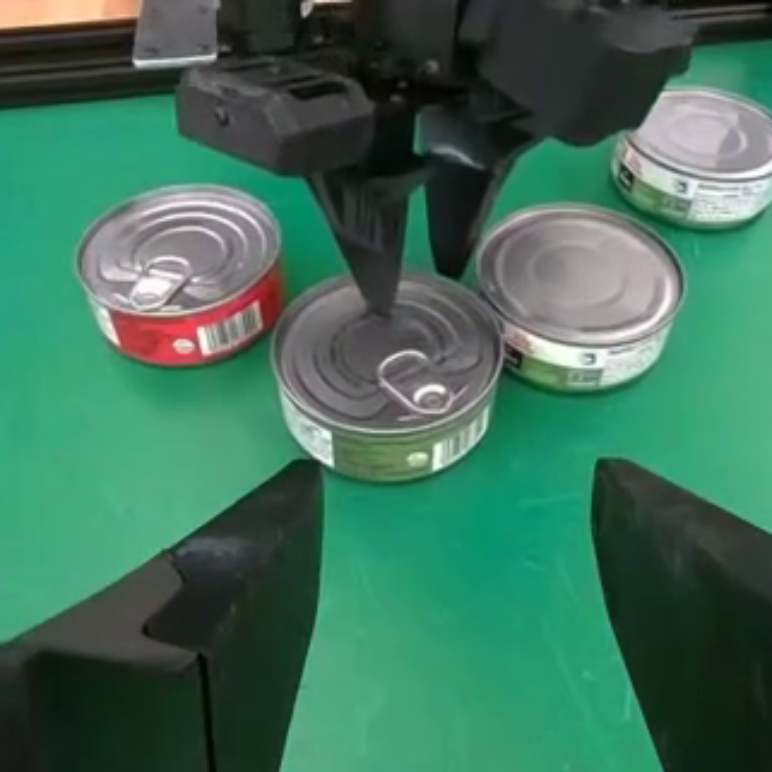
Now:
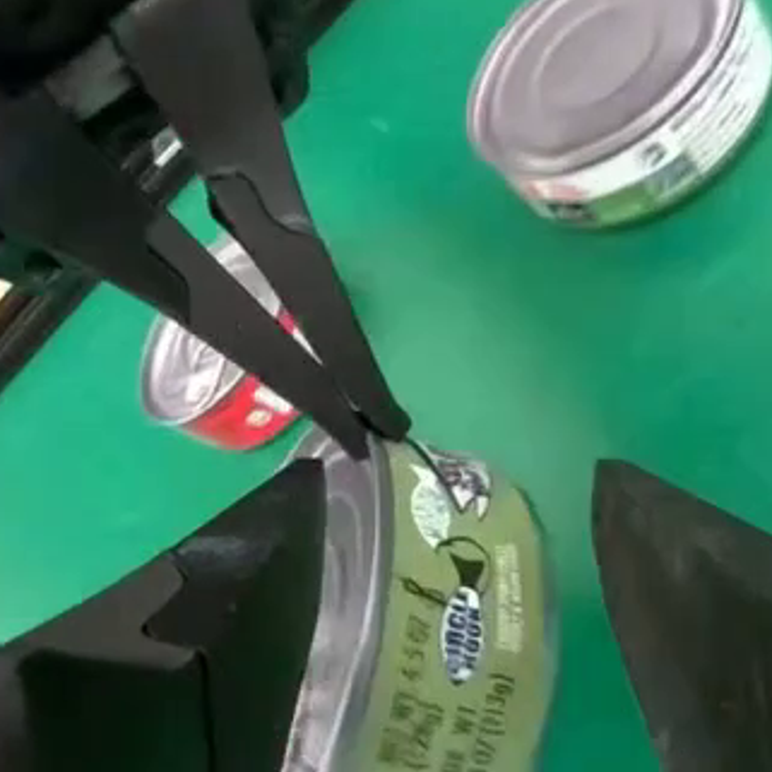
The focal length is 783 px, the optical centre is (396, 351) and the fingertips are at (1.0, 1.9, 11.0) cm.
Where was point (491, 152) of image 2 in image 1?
[486, 280]
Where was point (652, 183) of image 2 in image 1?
[573, 373]
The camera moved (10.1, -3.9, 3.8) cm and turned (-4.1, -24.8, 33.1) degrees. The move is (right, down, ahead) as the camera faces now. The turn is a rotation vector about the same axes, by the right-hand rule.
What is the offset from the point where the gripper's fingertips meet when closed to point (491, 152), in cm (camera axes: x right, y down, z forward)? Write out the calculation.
Match in image 1: (486, 280)
Lens distortion: small
Corrected for the turn = (486, 280) rotated by (4.1, 24.8, -33.1) degrees = (770, 61)
Disparity in x = 770 - 491 = 279 px
Pixels from centre = 770 - 396 = 374 px
Depth = (focal length * move right - pixels from centre * move ahead) / disparity = (783 * 10.1 - 374 * 3.8) / 279 = (7908.3 - 1421.2) / 279 = 6487.1 / 279 = 23.3 cm
Right of the camera = (x - centre x) * depth / focal length = (491 - 396) * 23.3 / 783 = 2.8 cm
Down from the camera = (y - centre y) * depth / focal length = (152 - 351) * 23.3 / 783 = -5.9 cm
From the fingertips = (right, down, depth) - fingertips = (2.8, -5.9, 23.3) - (1.0, 1.9, 11.0) = (1.8, -7.8, 12.3) cm
If I closed now, would that point be between the fingertips? no
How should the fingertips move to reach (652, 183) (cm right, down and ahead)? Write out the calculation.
Match in image 1: (573, 373)
Lens distortion: small
Corrected for the turn = (573, 373) rotated by (4.1, 24.8, -33.1) degrees = (937, 83)
Disparity in x = 937 - 652 = 285 px
Pixels from centre = 937 - 396 = 541 px
Depth = (focal length * move right - pixels from centre * move ahead) / disparity = (783 * 10.1 - 541 * 3.8) / 285 = (7908.3 - 2055.8) / 285 = 5852.5 / 285 = 20.5 cm
Right of the camera = (x - centre x) * depth / focal length = (652 - 396) * 20.5 / 783 = 6.7 cm
Down from the camera = (y - centre y) * depth / focal length = (183 - 351) * 20.5 / 783 = -4.4 cm
From the fingertips = (right, down, depth) - fingertips = (6.7, -4.4, 20.5) - (1.0, 1.9, 11.0) = (5.7, -6.3, 9.5) cm
If I closed now, would that point be between the fingertips? no
